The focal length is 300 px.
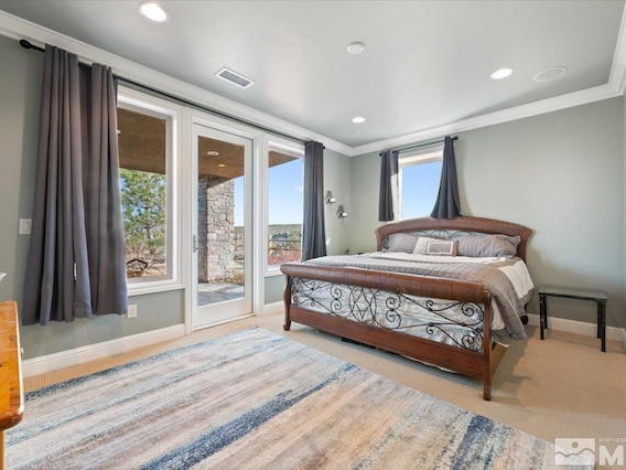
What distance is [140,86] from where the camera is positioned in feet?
9.44

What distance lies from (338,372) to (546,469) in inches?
50.9

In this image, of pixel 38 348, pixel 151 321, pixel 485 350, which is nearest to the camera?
pixel 485 350

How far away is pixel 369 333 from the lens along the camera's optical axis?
2650mm

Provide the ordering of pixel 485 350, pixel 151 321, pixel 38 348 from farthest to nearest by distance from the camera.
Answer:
pixel 151 321 > pixel 38 348 > pixel 485 350

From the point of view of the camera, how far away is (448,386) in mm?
2130

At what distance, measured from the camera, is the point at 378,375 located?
229cm

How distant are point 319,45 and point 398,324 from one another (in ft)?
7.71

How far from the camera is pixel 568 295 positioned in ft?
9.65

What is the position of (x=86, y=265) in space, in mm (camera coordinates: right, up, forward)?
(-1773, -238, 2409)

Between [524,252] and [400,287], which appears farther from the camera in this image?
[524,252]

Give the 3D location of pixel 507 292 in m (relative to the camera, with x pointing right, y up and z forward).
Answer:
(1.44, -0.43, 2.24)

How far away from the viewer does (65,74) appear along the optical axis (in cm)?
237

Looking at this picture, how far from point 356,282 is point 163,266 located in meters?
2.00

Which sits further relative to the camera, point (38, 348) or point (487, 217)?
point (487, 217)

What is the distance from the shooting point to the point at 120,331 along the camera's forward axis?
277 cm

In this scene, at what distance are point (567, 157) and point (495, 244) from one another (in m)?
1.19

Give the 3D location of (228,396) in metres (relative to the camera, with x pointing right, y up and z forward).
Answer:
(-0.55, -1.06, 2.01)

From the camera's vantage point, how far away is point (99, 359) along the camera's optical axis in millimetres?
2620

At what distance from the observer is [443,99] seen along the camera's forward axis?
340cm

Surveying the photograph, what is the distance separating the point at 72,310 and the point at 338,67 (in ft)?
9.84

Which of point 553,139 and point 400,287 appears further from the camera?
point 553,139

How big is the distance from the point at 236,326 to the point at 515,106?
4128 mm
